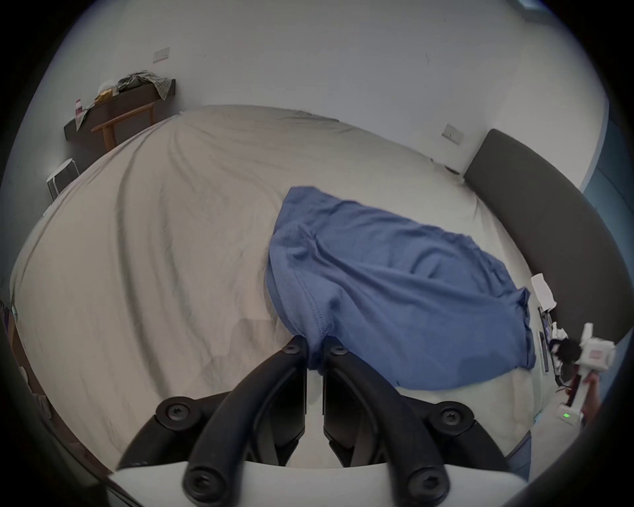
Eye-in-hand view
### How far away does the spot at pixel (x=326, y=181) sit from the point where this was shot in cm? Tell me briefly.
Approximately 41.4 centimeters.

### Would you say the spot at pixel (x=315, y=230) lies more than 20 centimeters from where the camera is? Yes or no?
yes

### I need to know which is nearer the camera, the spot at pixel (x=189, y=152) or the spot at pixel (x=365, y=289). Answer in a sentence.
The closer one is the spot at pixel (x=365, y=289).

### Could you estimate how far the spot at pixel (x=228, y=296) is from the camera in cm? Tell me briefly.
Approximately 20.0 centimeters.

